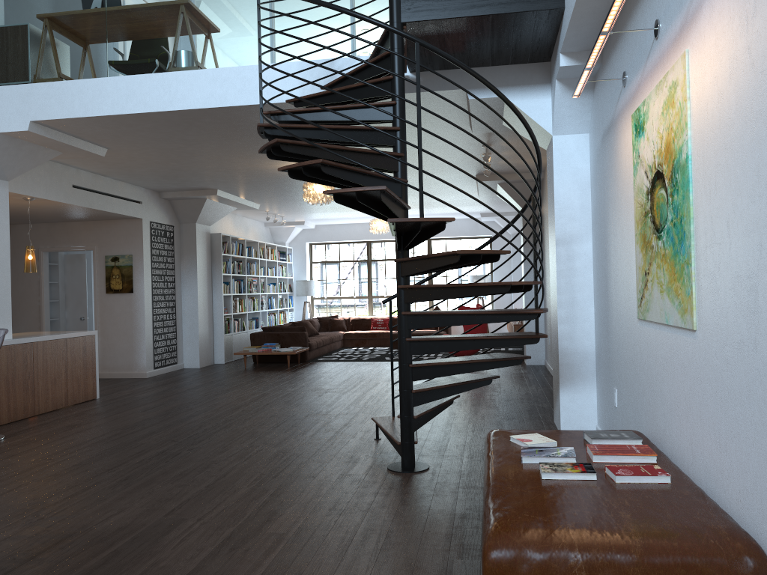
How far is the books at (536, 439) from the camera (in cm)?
345.5
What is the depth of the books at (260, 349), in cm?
1159.0
